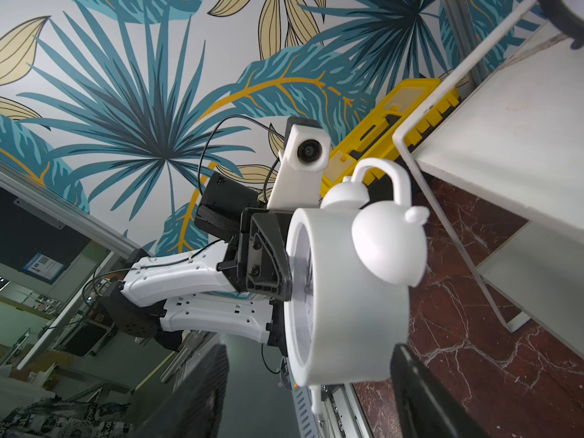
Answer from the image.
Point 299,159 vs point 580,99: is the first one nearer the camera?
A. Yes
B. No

B.

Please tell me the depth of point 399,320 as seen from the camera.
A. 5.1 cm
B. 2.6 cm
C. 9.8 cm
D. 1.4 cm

C.

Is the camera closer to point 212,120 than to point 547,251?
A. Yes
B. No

B.

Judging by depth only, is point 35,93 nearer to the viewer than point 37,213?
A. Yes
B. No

A.

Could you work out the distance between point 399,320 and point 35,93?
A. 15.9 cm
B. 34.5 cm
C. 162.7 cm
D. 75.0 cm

D.

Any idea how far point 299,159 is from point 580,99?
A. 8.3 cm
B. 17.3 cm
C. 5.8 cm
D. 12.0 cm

B.

